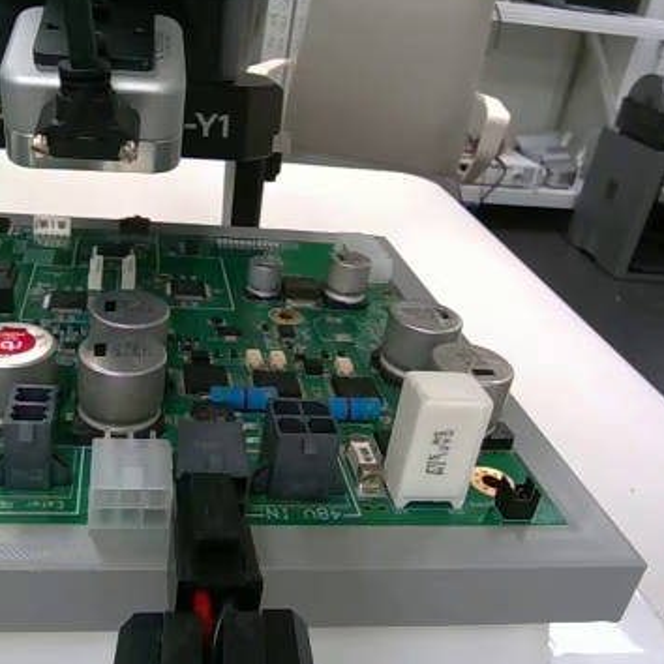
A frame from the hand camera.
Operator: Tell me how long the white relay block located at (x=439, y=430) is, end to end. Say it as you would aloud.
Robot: One inch
